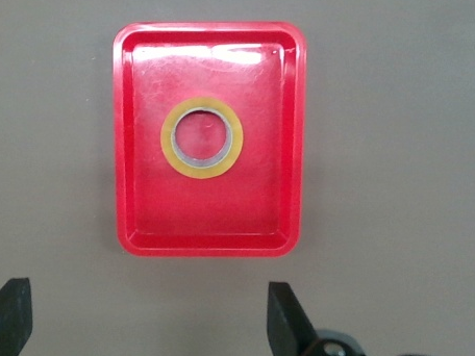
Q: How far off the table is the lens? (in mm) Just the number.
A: 591
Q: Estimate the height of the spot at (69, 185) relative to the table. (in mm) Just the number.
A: 0
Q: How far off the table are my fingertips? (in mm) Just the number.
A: 437
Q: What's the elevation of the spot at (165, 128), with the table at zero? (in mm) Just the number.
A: 29
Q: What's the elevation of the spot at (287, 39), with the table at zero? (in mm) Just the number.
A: 25
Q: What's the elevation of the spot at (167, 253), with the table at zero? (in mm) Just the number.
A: 29
